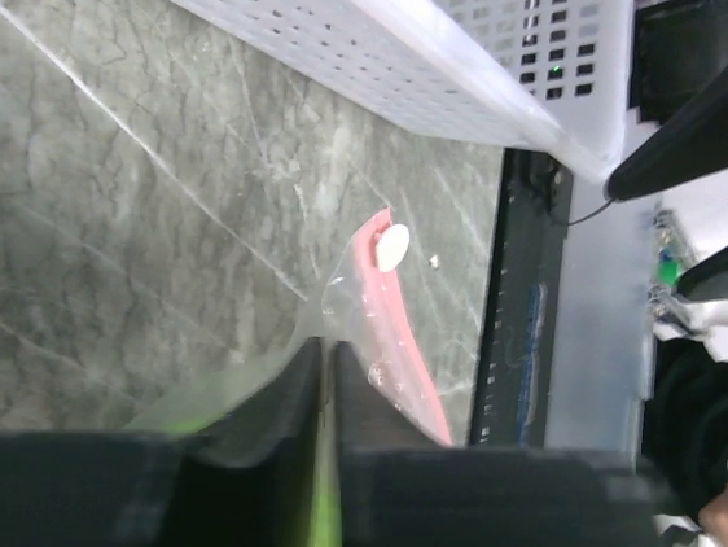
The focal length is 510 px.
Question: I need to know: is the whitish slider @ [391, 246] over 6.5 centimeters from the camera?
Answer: Yes.

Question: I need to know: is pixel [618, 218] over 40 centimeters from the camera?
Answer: Yes.

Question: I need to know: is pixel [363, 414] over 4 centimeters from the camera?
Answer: Yes.

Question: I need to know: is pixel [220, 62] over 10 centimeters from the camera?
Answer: Yes.

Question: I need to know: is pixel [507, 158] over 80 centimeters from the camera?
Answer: No.

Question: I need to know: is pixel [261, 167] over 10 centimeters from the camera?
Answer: Yes.

